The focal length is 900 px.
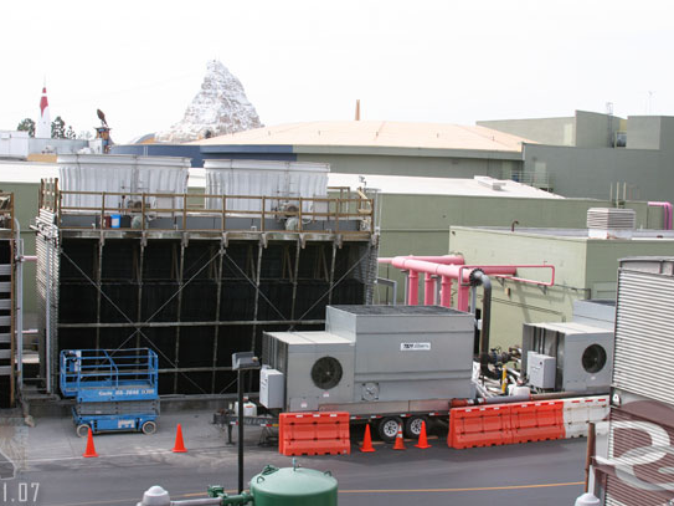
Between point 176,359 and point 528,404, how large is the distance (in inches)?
399

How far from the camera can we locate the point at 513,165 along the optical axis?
209 feet

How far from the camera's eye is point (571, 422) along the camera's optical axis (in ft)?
78.9

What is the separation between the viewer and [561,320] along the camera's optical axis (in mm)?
32532

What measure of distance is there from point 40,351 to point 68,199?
4951mm

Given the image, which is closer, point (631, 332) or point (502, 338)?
point (631, 332)

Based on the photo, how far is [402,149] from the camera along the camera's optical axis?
202 feet

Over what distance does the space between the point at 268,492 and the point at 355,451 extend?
12493 millimetres

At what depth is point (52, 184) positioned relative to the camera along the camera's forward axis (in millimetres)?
27294

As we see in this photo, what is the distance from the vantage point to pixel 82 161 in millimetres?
26132

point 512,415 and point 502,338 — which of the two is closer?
point 512,415

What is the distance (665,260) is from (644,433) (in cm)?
271

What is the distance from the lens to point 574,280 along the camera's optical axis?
3222 cm

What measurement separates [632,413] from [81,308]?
16.3 m

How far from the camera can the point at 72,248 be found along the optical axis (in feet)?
83.2

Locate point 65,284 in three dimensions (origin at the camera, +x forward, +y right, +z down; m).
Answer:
(25.30, -7.69, 0.88)

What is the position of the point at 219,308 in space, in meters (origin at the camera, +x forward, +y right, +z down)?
(26.52, -3.49, 1.65)

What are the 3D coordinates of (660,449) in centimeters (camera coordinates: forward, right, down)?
(1376, 496, 300)

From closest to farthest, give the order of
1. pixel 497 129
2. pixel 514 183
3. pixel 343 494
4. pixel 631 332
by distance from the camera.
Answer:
pixel 631 332
pixel 343 494
pixel 514 183
pixel 497 129

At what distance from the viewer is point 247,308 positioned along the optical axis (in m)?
27.1

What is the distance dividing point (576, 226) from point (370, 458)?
3088 cm

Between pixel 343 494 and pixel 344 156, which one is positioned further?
pixel 344 156

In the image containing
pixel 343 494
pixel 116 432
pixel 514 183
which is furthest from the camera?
pixel 514 183
